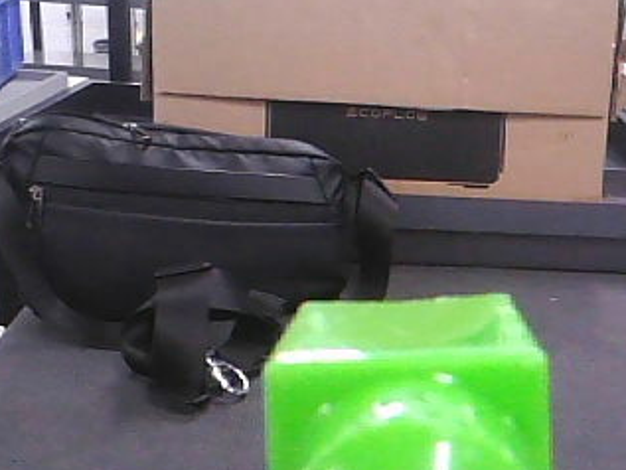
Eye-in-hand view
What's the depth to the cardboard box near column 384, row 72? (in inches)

37.0 inches.

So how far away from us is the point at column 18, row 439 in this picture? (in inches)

Looks like 26.5 inches.

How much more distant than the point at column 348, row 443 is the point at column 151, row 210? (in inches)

28.8 inches.

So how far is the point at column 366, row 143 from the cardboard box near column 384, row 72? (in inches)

2.8 inches

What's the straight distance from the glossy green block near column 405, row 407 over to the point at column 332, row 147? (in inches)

About 34.6 inches.

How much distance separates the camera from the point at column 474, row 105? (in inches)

I'd estimate 37.3 inches.

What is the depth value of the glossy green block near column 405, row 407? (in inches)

Somewhere near 3.5 inches.

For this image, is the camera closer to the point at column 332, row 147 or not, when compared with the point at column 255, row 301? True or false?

False.

